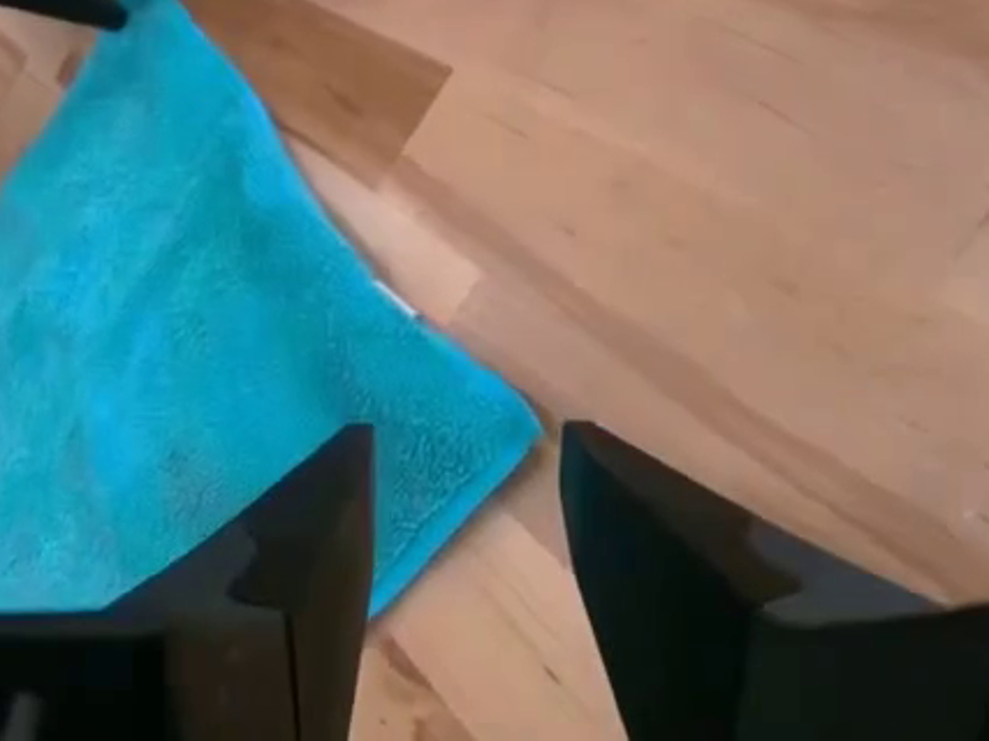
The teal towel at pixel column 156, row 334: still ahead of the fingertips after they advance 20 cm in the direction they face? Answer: no
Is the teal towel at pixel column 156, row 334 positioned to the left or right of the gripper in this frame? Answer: Pretty sure it's left.
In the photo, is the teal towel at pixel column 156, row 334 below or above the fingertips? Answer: In the photo, the teal towel at pixel column 156, row 334 is above the fingertips.
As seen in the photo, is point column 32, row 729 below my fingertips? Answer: Yes.
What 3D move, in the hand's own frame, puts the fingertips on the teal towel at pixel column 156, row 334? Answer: You'd move 10.2 cm left, 4.3 cm down and 15.9 cm forward.
